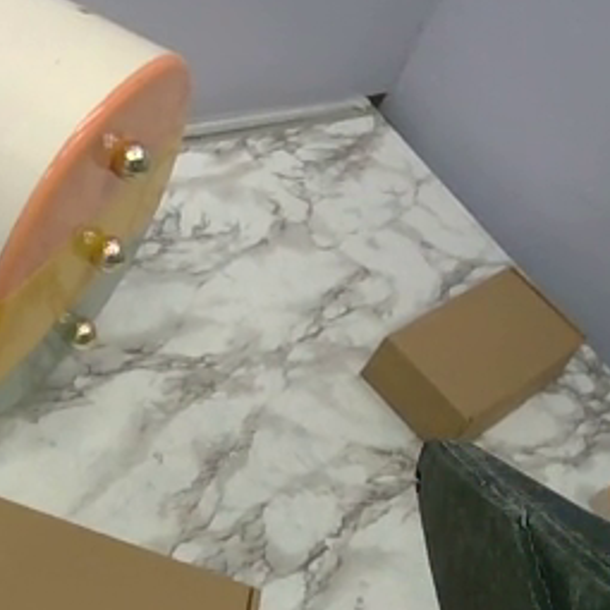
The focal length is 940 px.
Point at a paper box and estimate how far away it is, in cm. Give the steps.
Location: (465, 362)
Edge pixels: (436, 308), (512, 410)
Span in the image = sqrt((512 - 436)^2 + (410 - 308)^2) = 127 px
True span: about 10.0 cm
Depth = focal length * true span / span in the image = 940 * 10.0 / 127 = 74.0 cm
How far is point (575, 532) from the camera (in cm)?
10.2
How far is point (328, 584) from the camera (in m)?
0.64
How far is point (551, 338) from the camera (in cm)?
78.5
